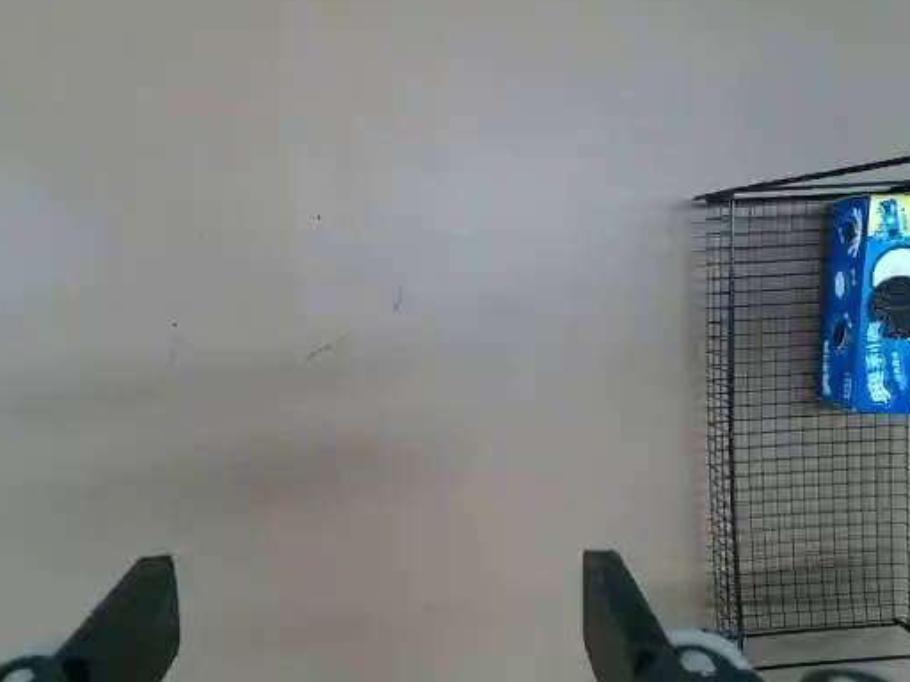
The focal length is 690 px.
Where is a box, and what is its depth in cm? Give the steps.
Location: (880, 283)
Endpoints: (875, 410), (884, 195)
Size in pixels = sqrt((884 - 875)**2 + (410 - 195)**2) = 215 px
Real size ~ 17.0 cm
Depth = focal length * real size / size in pixels = 690 * 17.0 / 215 = 54.6 cm
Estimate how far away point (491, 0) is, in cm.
57.5
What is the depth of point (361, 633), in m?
0.613
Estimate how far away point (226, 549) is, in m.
0.606
